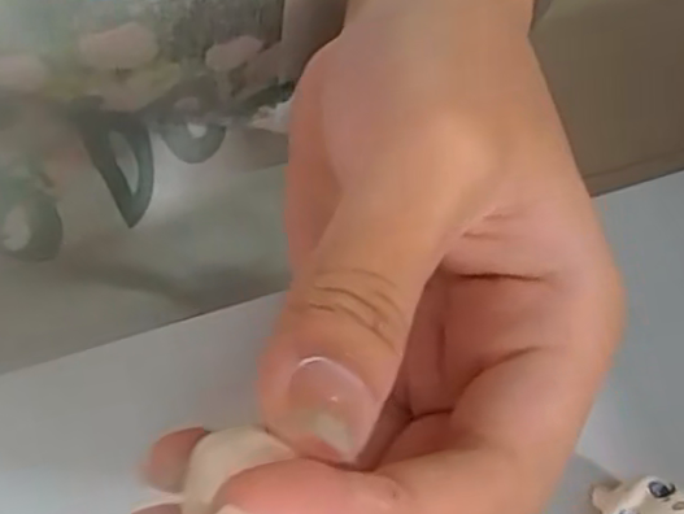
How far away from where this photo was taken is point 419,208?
0.12 m

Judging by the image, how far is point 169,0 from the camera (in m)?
0.22

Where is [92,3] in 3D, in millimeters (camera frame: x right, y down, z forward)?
(-65, -65, 212)

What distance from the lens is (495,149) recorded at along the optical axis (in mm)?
124

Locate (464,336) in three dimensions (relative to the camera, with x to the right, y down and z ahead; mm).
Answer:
(20, 14, 132)

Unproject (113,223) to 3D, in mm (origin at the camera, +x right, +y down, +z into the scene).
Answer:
(-82, -11, 287)

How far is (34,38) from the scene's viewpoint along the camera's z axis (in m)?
0.21

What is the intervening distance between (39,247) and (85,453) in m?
0.11

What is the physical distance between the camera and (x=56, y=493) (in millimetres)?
168

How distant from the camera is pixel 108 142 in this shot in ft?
0.94

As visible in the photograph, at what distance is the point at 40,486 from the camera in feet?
0.55

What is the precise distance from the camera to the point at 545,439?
0.11 m

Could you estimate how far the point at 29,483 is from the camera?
0.17m
